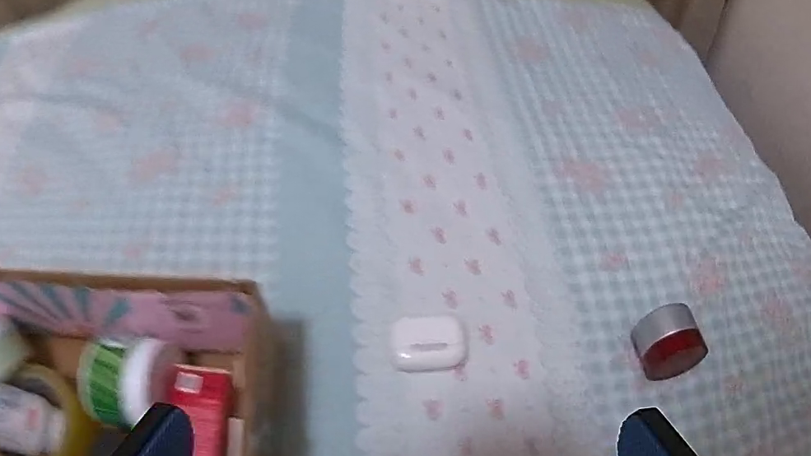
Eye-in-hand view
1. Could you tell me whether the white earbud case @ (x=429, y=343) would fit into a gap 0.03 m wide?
No.
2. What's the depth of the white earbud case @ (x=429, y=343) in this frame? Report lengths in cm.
37.1 cm.
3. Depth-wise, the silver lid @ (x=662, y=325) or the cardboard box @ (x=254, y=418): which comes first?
The cardboard box.
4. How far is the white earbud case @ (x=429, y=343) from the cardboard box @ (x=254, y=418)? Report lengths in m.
0.145 m.
